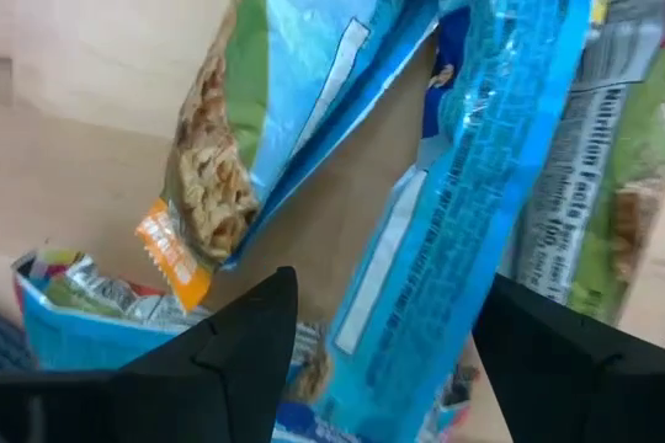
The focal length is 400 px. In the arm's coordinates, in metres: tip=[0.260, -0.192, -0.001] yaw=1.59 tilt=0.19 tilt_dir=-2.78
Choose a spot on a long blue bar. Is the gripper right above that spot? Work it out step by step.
Long blue bar: pixel (453, 209)
Where the gripper would land: (391, 288)
Error right in the picture ≈ 0.011 m
Error up in the picture ≈ 0.025 m
Picture right, in the arm's axes = (cos(yaw), sin(yaw)) = (cos(1.59), sin(1.59)) = (-0.019, 1.000)
Picture up, in the arm's axes = (-sin(yaw), cos(yaw)) = (-1.000, -0.019)
Move = error right × picture right + error up × picture up = 0.011 × (-0.019, 1.000) + 0.025 × (-1.000, -0.019) = (-0.025, 0.011) m
New position = tip + move = (0.260, -0.192) + (-0.025, 0.011) = (0.235, -0.181) m
Distance to move = √((-0.025)² + 0.011²) = 0.027 m
Lined up (within 0.02 m)? 0.027 ≥ 0.02, so no
